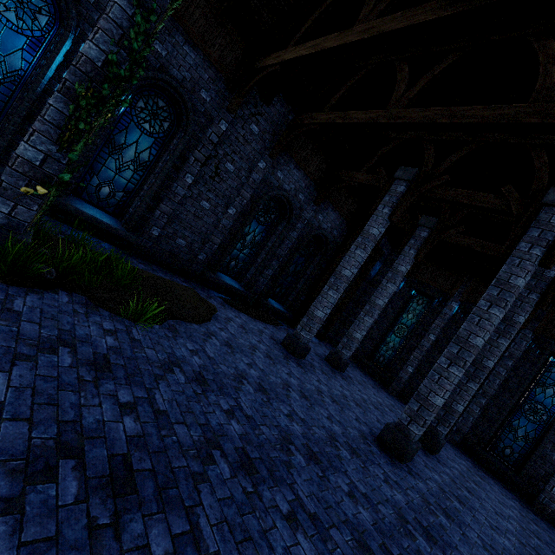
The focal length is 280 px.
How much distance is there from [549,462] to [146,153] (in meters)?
17.4

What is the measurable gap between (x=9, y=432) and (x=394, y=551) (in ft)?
14.3

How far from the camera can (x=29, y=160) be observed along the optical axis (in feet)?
12.3

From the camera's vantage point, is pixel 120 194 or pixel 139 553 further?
pixel 120 194

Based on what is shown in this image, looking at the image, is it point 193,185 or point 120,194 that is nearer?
point 120,194

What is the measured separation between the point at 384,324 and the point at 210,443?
47.2 feet

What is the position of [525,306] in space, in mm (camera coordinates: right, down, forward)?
(7500, 880, 8406)

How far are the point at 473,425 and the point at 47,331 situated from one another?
1513 cm

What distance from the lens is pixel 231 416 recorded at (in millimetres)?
3982

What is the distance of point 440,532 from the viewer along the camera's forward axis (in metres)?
4.57

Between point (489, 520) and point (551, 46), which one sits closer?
point (551, 46)

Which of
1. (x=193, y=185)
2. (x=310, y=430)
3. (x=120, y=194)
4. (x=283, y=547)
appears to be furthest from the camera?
(x=193, y=185)

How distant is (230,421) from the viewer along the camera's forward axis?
12.7 ft

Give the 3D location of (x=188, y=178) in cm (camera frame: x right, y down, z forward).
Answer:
(-275, -307, 859)

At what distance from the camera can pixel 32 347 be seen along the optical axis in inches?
117

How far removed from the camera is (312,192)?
11734mm

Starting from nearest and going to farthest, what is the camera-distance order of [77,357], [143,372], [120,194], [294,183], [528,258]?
1. [77,357]
2. [143,372]
3. [528,258]
4. [120,194]
5. [294,183]

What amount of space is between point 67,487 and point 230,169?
8.93 metres

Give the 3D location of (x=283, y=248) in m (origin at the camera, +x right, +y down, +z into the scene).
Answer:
(0.24, -1.25, 11.95)

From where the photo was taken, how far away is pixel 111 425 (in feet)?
8.77

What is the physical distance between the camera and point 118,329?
169 inches

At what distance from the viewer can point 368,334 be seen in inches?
636

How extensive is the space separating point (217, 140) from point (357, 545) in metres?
9.54
